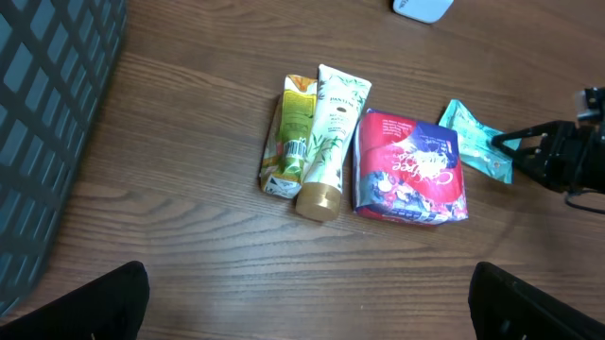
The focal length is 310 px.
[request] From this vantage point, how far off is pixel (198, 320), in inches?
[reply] 11.8 in
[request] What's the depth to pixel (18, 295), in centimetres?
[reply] 23.2 cm
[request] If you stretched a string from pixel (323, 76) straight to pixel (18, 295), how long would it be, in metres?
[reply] 0.374 m
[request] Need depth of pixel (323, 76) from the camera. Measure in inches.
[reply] 16.1 in
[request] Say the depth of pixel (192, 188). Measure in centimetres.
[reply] 33.5 cm
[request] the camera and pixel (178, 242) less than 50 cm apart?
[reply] yes
